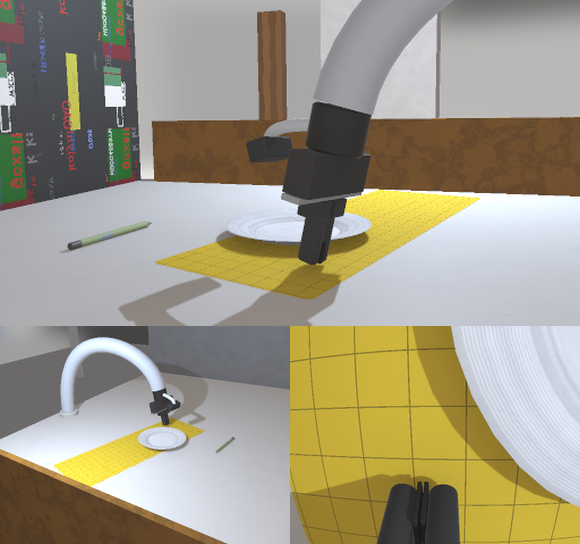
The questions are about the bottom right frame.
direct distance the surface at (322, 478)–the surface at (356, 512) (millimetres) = 26
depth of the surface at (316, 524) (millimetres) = 136
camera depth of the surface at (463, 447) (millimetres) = 111
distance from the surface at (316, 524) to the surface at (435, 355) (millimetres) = 118
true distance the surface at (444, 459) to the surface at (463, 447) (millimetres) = 10
